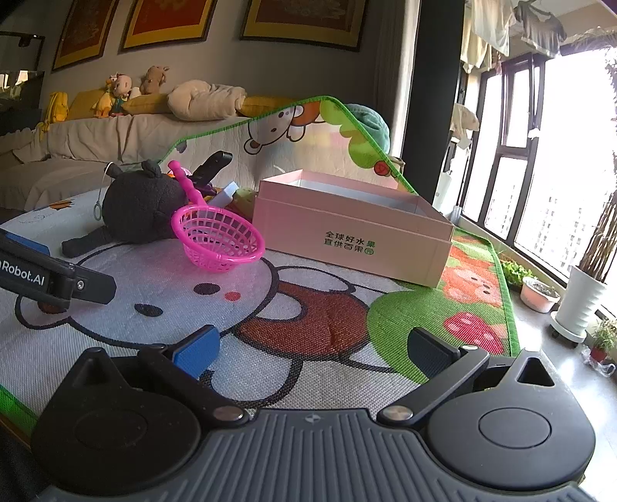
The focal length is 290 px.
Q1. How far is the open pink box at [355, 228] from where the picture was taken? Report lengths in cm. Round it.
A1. 26

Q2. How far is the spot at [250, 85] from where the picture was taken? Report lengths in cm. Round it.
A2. 134

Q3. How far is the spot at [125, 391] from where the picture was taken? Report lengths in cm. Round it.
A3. 5

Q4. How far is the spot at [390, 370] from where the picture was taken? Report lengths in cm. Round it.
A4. 15

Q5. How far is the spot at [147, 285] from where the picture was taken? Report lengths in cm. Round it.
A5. 19

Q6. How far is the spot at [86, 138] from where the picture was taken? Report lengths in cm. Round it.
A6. 125

